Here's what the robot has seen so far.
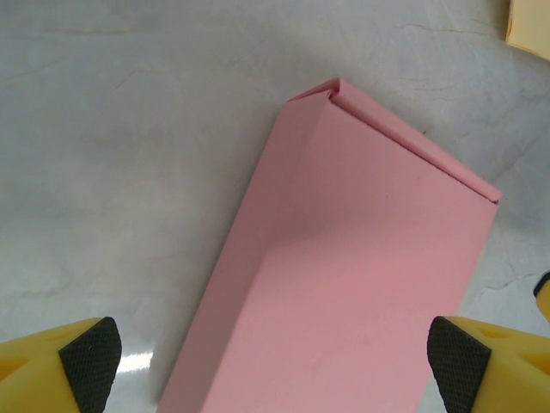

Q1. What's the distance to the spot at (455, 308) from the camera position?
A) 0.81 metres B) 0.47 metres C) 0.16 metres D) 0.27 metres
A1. C

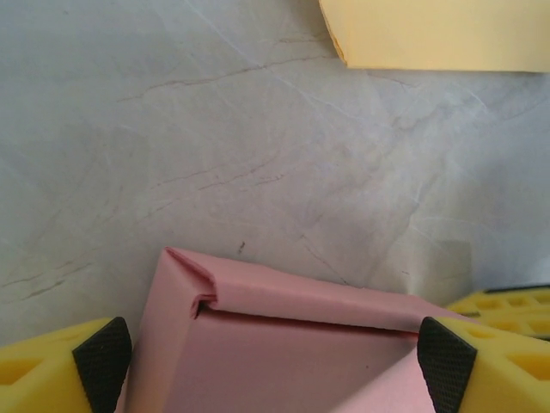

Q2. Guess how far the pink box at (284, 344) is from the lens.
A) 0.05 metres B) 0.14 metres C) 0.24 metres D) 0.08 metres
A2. D

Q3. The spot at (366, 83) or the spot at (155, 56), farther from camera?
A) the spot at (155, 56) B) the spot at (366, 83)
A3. B

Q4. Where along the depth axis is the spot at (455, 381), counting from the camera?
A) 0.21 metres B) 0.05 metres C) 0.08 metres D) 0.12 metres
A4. C

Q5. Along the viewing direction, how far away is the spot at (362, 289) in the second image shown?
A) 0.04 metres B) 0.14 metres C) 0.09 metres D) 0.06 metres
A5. B

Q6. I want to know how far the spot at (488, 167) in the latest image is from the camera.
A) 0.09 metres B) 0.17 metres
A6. B

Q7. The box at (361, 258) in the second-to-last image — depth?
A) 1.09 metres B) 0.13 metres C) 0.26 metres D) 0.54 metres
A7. B

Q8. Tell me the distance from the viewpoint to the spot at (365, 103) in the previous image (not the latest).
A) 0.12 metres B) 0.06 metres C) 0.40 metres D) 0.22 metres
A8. A

